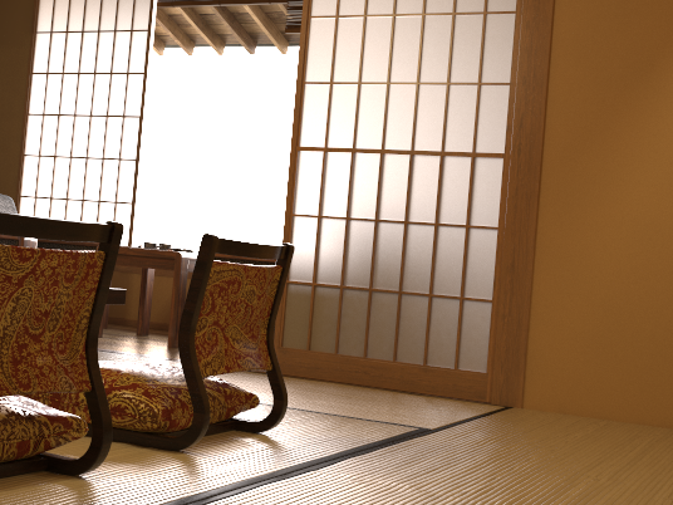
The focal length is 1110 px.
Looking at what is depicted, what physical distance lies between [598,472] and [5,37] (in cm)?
593

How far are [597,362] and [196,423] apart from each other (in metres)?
2.11

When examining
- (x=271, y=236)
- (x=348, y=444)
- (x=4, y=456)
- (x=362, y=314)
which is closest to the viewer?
(x=4, y=456)

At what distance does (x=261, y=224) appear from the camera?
1366cm

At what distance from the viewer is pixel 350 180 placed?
4.81 m

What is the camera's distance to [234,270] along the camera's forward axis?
286 centimetres

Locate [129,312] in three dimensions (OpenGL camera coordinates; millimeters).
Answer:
(-1343, -388, -7174)

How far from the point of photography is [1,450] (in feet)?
7.28

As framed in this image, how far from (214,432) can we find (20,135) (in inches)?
200

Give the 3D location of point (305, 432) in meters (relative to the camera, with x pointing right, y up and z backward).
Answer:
(-0.09, -0.53, -3.27)

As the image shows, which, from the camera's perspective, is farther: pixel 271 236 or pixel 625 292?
pixel 271 236

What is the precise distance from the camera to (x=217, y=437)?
9.93 feet

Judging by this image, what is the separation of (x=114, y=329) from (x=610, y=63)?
11.5ft

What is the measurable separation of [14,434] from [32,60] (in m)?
5.80

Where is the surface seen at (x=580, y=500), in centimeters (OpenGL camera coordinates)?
(56, -57, -264)

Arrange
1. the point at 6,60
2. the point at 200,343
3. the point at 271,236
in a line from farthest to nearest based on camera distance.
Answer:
1. the point at 271,236
2. the point at 6,60
3. the point at 200,343

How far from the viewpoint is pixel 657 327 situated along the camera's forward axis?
4.28 m

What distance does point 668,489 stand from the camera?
115 inches

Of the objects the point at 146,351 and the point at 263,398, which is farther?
the point at 146,351

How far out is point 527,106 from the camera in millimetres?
4496

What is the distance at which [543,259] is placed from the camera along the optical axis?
175 inches

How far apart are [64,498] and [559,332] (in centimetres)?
268

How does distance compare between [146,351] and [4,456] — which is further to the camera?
[146,351]
